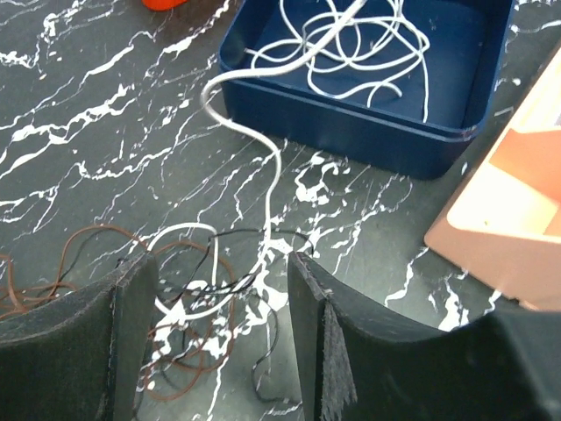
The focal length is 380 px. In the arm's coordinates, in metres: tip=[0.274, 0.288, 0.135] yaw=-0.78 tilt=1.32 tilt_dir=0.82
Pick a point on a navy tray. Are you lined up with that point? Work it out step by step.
Navy tray: at (358, 132)
Spot straight below the gripper: (248, 315)
Gap right in the picture ≈ 0.082 m
Gap up in the picture ≈ 0.112 m
Picture right, in the arm's axes = (cos(yaw), sin(yaw)) = (cos(-0.78), sin(-0.78)) = (0.711, -0.703)
Picture up, in the arm's axes = (-sin(yaw), cos(yaw)) = (0.703, 0.711)
Move = gap right × picture right + gap up × picture up = 0.082 × (0.711, -0.703) + 0.112 × (0.703, 0.711) = (0.137, 0.022) m
Target = tip + move = (0.274, 0.288) + (0.137, 0.022) = (0.411, 0.310) m
Length of the move = √(0.137² + 0.022²) = 0.139 m
Lined up (within 0.02 m)? 0.139 ≥ 0.02, so no
